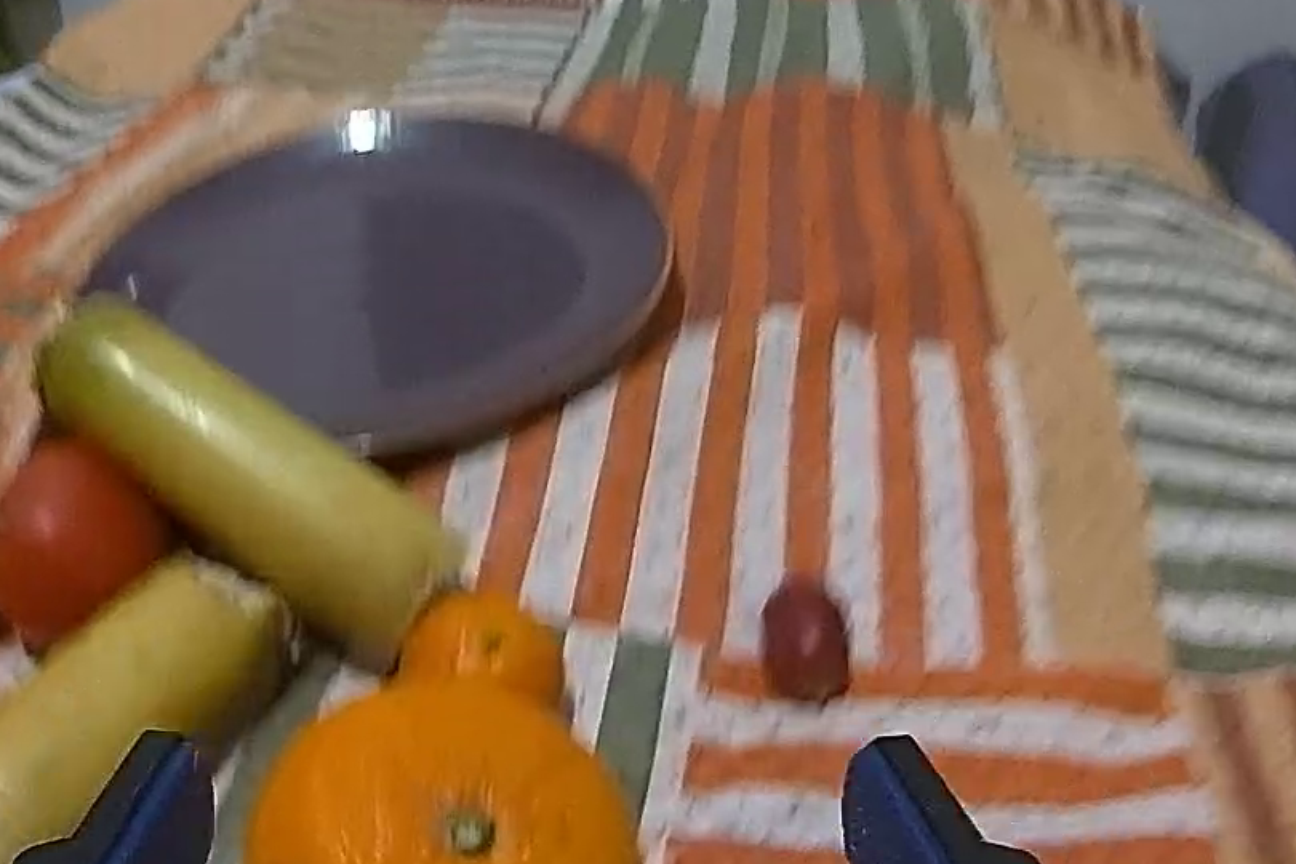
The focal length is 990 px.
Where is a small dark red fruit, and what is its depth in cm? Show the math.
Location: (805, 636)
Opposite edges: (805, 575), (805, 703)
Size in pixels = 703 - 575 = 128 px
Actual size ≈ 2.8 cm
Depth = focal length * actual size / size in pixels = 990 * 2.8 / 128 = 21.7 cm
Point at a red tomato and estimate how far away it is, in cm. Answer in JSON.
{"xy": [69, 535], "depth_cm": 20.4}
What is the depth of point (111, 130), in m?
0.446
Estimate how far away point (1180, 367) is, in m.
0.260
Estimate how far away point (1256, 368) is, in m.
0.258
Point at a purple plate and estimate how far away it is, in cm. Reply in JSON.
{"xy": [389, 276], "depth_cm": 31.9}
